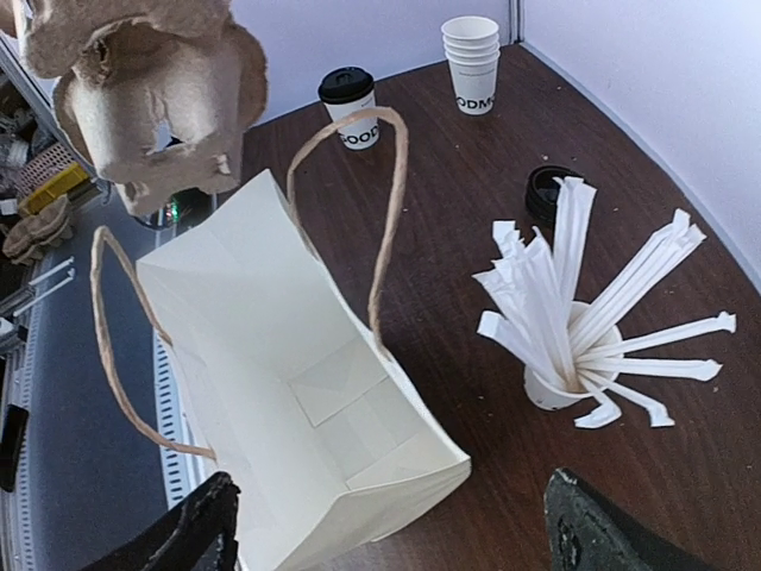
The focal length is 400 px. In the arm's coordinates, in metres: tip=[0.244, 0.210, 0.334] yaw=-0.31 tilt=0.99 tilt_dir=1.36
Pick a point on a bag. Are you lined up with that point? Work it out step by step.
Bag: at (387, 458)
Where the gripper would land, going straight down: (443, 506)
Offset right in the picture ≈ -0.056 m
Offset up in the picture ≈ 0.054 m
Picture right, in the arm's axes = (cos(yaw), sin(yaw)) = (cos(-0.31), sin(-0.31)) = (0.952, -0.305)
Picture up, in the arm's axes = (-sin(yaw), cos(yaw)) = (0.305, 0.952)
Move = offset right * picture right + offset up * picture up = -0.056 * (0.952, -0.305) + 0.054 * (0.305, 0.952) = (-0.037, 0.068) m
Goal = tip + move = (0.244, 0.210) + (-0.037, 0.068) = (0.207, 0.278) m
Distance to move = sqrt((-0.037)^2 + 0.068^2) = 0.077 m
Lined up (within 0.02 m)? 0.077 >= 0.02, so no
